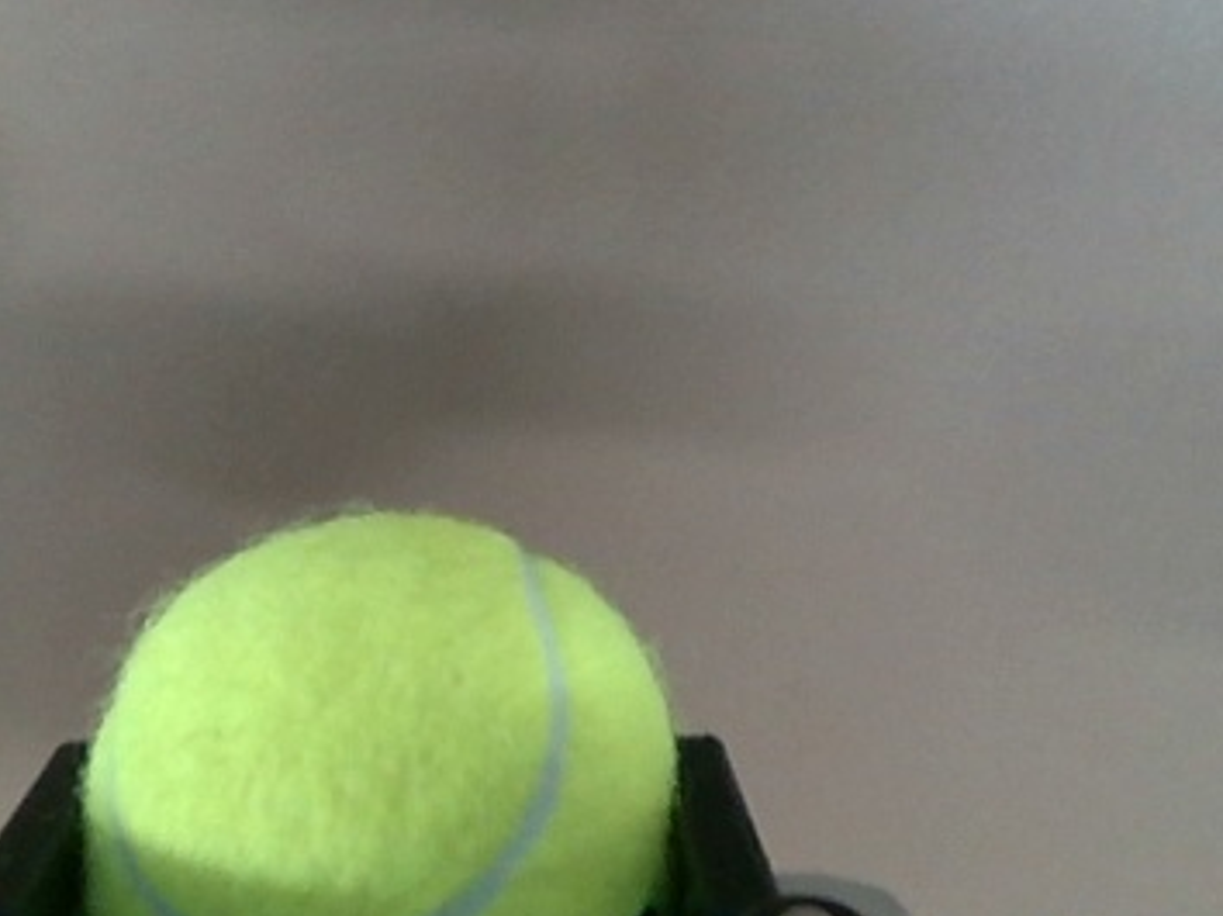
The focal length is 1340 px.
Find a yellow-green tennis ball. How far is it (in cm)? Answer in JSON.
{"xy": [381, 765], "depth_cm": 12.1}
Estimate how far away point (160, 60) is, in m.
0.30
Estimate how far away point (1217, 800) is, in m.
0.30
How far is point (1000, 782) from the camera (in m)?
0.31
